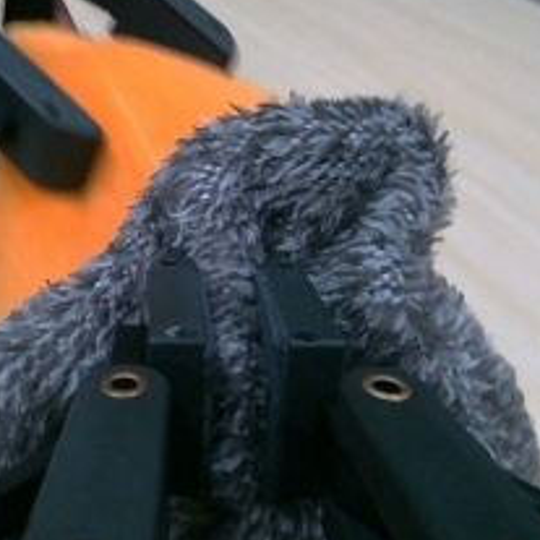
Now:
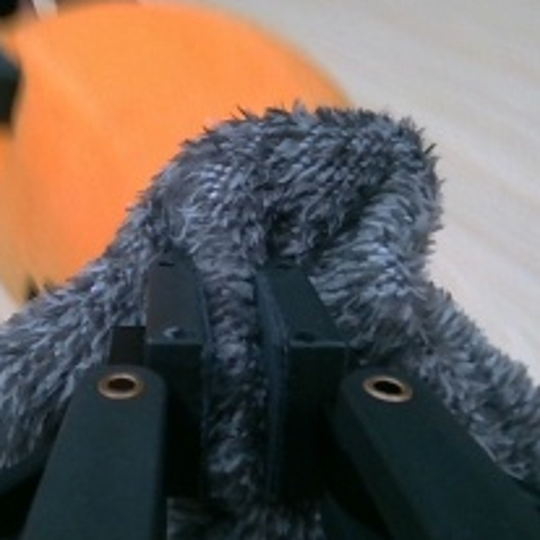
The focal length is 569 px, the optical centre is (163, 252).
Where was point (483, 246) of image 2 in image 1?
hidden
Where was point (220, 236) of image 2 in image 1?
moved
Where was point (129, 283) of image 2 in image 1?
moved
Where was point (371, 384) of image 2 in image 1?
on the gripper
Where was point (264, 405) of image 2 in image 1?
on the gripper
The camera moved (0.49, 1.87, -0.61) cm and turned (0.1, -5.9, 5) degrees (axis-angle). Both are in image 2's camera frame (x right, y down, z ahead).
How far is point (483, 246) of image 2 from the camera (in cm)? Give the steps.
Same point in image 1: hidden, so can't triangulate
Estimated depth ≈ 22.3 cm
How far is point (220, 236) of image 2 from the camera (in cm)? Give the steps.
Same point in image 1: it moved, so can't triangulate
Estimated depth ≈ 9.3 cm
